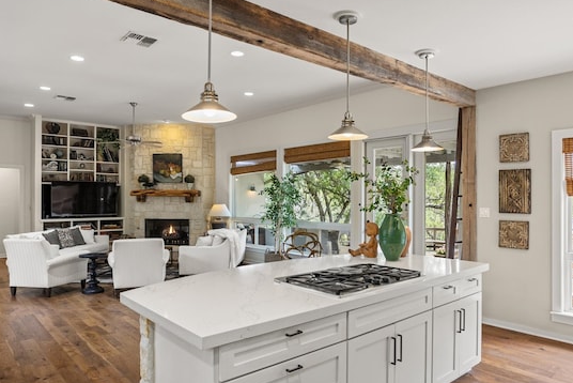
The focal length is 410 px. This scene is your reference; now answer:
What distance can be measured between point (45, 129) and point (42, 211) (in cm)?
158

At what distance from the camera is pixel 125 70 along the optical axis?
4.78 metres

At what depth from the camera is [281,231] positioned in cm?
690

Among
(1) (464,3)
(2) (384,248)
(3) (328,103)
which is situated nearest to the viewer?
(1) (464,3)

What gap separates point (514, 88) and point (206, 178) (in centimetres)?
610

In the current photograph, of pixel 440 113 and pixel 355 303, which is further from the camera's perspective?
pixel 440 113

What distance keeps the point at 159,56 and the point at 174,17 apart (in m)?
2.02

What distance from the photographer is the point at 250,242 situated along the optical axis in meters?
7.93

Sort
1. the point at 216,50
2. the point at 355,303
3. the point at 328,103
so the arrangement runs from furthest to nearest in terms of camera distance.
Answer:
1. the point at 328,103
2. the point at 216,50
3. the point at 355,303

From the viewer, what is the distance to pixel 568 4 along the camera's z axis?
254 centimetres

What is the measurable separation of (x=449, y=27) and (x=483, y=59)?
80 cm

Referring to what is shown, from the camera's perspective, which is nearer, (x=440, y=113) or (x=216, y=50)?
(x=216, y=50)

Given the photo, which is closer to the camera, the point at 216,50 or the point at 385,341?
the point at 385,341

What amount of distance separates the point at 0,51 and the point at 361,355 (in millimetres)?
4483

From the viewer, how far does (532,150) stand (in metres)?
4.06

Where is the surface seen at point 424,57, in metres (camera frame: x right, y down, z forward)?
(1.21, -1.17, 3.53)

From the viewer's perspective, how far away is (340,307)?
76.6 inches

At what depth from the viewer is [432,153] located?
4.96 m

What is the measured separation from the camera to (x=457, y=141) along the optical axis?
182 inches

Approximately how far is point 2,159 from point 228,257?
5.25 metres

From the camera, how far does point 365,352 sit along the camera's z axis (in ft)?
6.94

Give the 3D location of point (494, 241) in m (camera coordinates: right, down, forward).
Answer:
(2.27, 0.54, 4.36)

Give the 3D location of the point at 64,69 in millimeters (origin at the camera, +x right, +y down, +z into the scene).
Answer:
(-2516, -1391, 4807)
